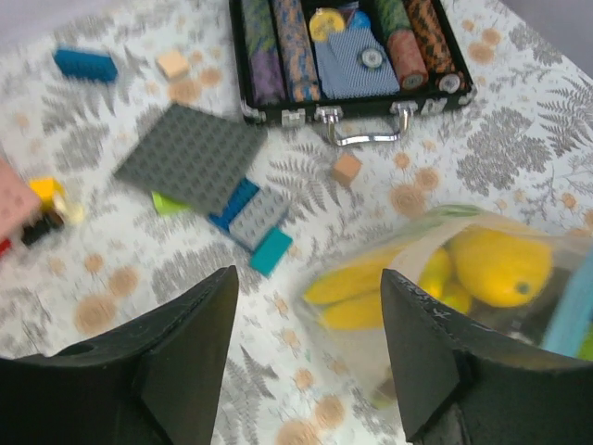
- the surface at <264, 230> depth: 16 inches
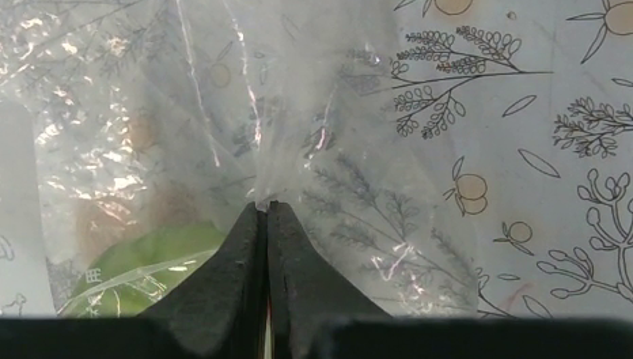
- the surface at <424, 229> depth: 8 inches
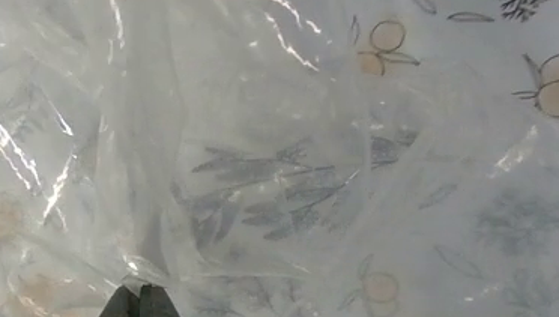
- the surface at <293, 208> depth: 8 inches
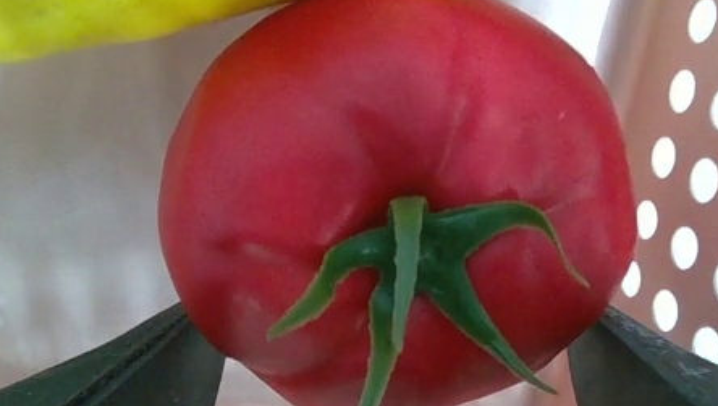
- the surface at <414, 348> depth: 4 inches
